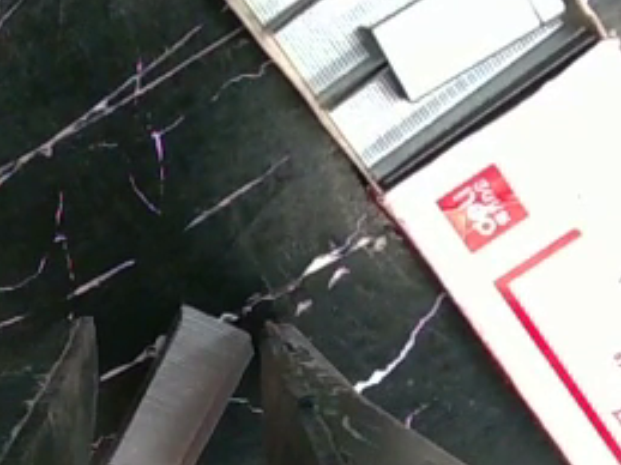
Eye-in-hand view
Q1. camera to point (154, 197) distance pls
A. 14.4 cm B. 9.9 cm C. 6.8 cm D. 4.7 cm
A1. A

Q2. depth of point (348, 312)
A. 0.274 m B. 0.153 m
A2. B

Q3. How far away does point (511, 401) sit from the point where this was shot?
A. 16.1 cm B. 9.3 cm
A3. A

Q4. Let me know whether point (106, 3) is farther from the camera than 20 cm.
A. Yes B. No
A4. B

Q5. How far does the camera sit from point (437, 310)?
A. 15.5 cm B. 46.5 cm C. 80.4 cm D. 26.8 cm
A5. A

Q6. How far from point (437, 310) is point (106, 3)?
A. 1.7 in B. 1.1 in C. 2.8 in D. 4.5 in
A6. C

